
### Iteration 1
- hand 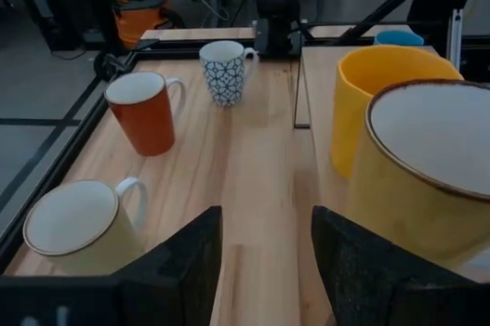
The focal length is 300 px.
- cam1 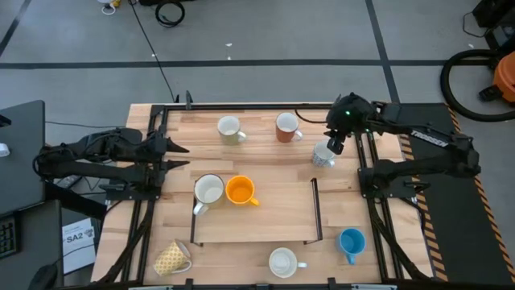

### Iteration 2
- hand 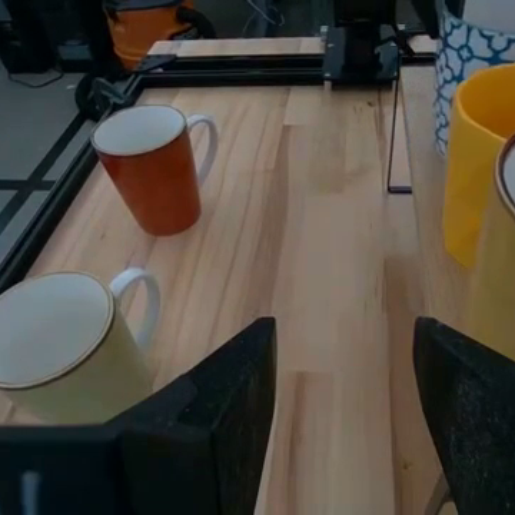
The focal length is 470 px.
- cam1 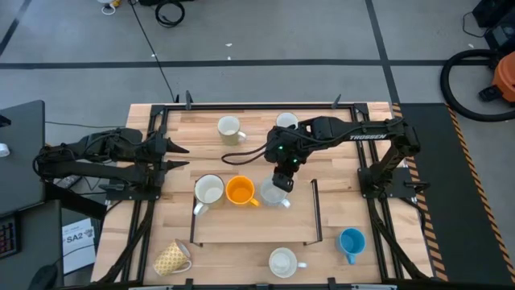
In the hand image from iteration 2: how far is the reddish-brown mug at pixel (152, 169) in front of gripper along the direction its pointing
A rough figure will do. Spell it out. thirty-six centimetres

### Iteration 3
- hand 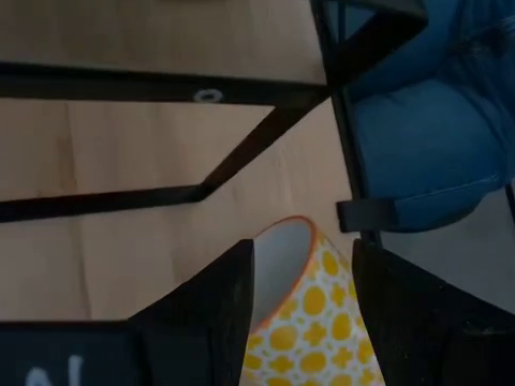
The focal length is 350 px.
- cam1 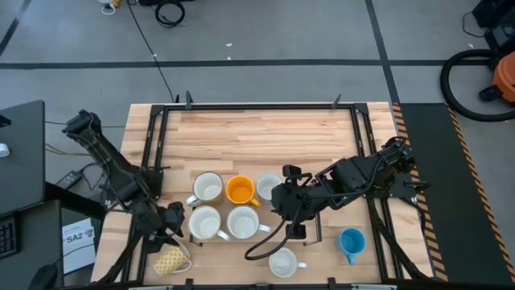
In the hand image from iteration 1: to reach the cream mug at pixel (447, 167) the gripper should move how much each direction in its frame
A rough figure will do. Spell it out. nine centimetres to the right, one centimetre up, four centimetres forward
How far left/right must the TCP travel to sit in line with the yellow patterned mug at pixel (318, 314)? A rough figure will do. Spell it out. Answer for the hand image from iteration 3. one centimetre to the right
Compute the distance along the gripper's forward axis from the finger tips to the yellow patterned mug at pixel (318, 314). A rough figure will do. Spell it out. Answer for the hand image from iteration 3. three centimetres
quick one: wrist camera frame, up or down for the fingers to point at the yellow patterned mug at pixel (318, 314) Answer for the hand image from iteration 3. down
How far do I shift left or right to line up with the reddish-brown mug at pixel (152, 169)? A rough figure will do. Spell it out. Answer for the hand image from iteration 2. seventeen centimetres to the left
